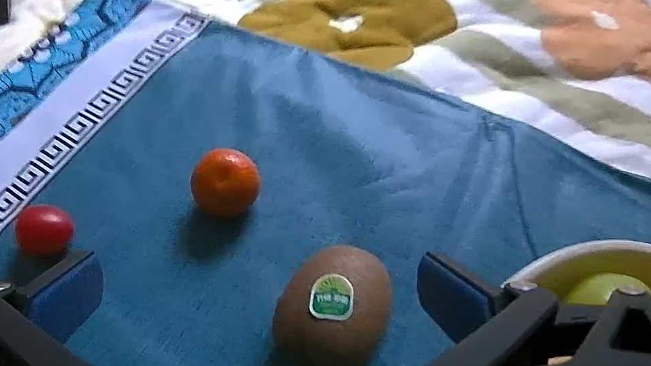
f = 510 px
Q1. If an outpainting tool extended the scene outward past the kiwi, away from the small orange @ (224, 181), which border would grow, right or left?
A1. right

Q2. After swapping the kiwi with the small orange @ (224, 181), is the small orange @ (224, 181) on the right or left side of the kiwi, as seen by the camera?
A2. right

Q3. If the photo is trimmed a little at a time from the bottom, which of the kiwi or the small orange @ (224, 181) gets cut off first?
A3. the kiwi

